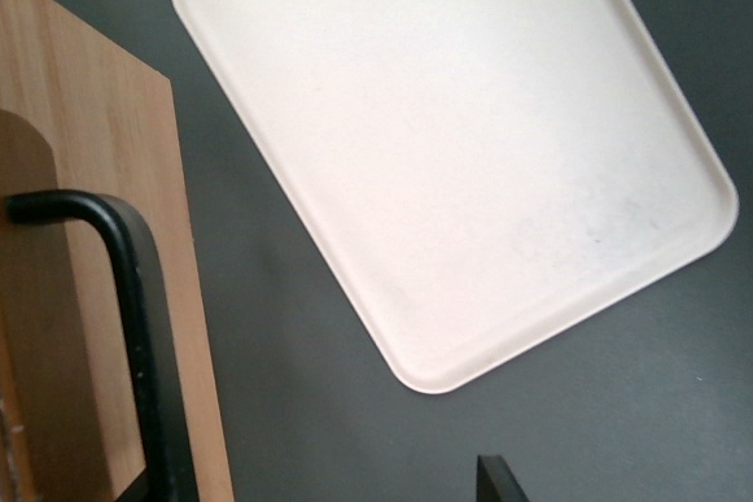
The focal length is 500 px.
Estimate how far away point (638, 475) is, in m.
0.383
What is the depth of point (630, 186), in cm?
35.8
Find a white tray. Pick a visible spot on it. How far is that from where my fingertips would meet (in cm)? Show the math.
Where the fingertips would meet: pixel (324, 465), depth ≈ 15.5 cm
White tray: pixel (495, 162), depth ≈ 36.7 cm
Forward = object depth - fingertip depth = 36.7 - 15.5 = 21.2 cm
Right of the fingertips ≈ 11.3 cm
Down from the fingertips ≈ -15.0 cm
Straight-line distance = √(forward² + right² + down²) = √(21.2² + 11.3² + (-15.0)²) = 28.3 cm
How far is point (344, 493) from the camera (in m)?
0.416
